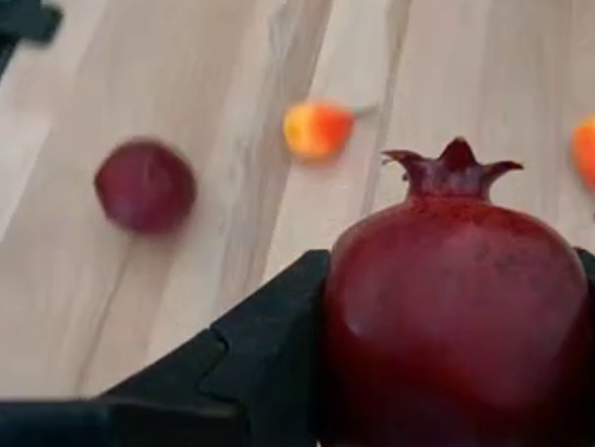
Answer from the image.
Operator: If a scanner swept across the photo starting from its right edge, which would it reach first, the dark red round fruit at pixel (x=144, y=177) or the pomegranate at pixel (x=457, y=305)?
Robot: the pomegranate
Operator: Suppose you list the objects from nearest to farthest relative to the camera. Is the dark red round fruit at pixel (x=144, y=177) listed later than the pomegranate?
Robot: yes
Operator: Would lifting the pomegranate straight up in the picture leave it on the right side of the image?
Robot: yes
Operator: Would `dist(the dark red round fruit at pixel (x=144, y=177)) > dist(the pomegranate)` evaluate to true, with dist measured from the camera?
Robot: yes
